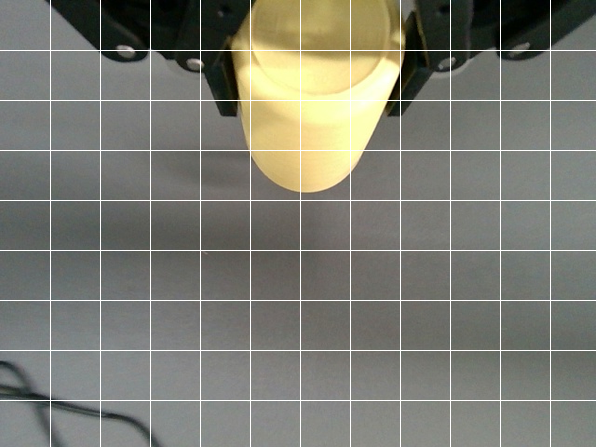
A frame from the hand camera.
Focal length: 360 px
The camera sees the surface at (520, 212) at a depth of 30 centimeters.
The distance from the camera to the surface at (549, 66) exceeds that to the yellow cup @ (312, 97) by 19 centimeters.
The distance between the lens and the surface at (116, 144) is 28 centimeters.
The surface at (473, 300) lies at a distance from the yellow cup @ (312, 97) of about 24 centimeters.
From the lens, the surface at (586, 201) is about 30 centimeters away.
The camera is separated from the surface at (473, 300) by 29 centimeters.
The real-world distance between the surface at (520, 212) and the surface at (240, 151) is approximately 23 centimeters.
